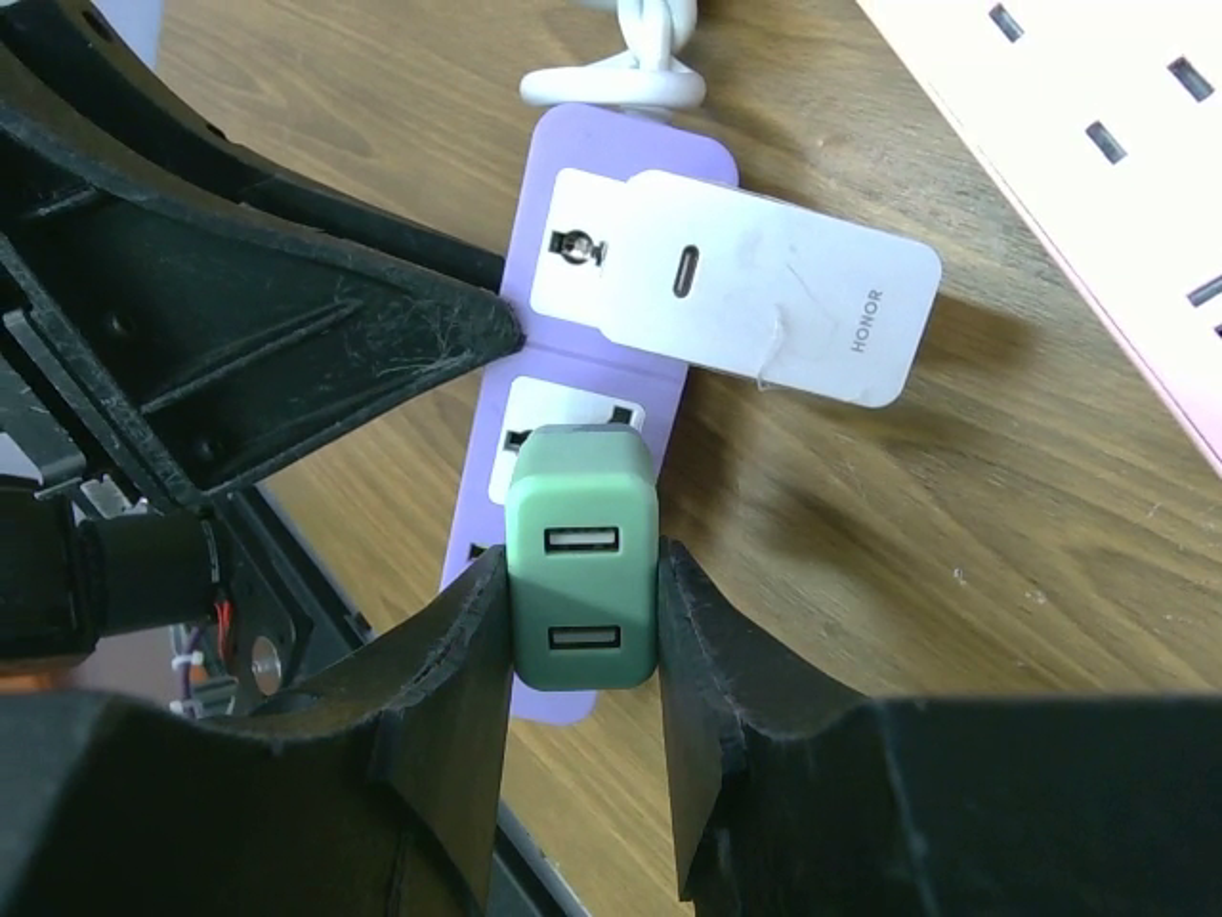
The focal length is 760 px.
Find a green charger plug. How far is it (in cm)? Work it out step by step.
Location: (583, 495)
Edge pixels: (506, 557), (657, 557)
Size in the image = 657 − 506 = 151 px
True size ≈ 2.6 cm
Distance = focal length × true size ÷ size in the image = 760 × 2.6 ÷ 151 = 13.1 cm
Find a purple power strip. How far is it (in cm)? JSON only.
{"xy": [596, 142], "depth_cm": 17.2}
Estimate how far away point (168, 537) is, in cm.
38.3
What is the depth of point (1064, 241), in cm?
12.5
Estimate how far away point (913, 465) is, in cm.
17.2
